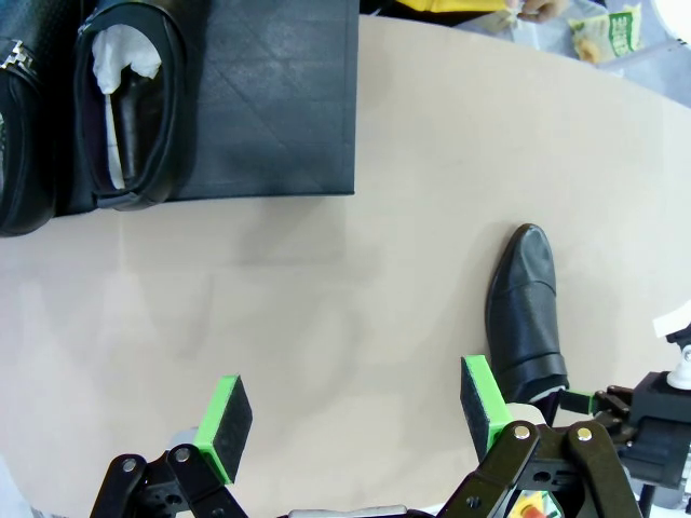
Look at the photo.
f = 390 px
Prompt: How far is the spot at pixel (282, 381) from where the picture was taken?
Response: 39.1 centimeters

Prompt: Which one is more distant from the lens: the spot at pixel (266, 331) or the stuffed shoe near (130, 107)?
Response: The spot at pixel (266, 331)

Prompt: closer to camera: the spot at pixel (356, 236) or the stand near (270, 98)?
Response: The stand near (270, 98)

